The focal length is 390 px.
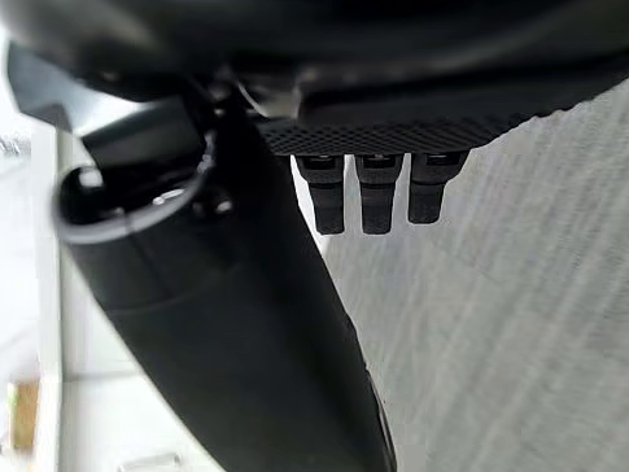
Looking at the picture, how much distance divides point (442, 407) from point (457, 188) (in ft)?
1.624

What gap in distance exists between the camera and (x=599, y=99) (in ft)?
2.010

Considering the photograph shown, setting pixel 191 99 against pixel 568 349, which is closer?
pixel 191 99

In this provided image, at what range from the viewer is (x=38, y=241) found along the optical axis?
3.066 feet

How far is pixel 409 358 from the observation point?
3.095ft

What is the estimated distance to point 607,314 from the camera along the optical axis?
0.571 metres

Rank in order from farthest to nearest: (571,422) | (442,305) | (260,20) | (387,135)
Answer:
(442,305)
(571,422)
(387,135)
(260,20)

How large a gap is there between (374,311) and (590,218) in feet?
1.977

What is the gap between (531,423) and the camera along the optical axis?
26.02 inches

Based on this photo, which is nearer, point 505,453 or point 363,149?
point 363,149

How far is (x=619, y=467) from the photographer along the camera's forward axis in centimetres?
53.3

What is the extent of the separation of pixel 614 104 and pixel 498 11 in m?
0.732

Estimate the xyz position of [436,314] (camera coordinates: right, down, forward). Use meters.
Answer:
(0.282, 0.183, 0.878)

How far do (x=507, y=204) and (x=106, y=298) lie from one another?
804mm

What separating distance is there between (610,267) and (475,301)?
265 mm

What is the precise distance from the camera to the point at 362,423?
71 mm

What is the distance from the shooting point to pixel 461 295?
82.3cm

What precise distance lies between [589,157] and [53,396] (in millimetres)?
1273

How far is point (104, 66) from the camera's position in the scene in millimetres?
51

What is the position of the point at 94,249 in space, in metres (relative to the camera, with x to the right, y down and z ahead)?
(-0.026, 0.002, 0.050)

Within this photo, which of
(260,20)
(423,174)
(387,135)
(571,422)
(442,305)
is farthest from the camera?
(442,305)

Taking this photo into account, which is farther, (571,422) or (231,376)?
(571,422)

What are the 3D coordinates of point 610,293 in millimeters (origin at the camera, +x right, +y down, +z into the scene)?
(462, 90, 570)
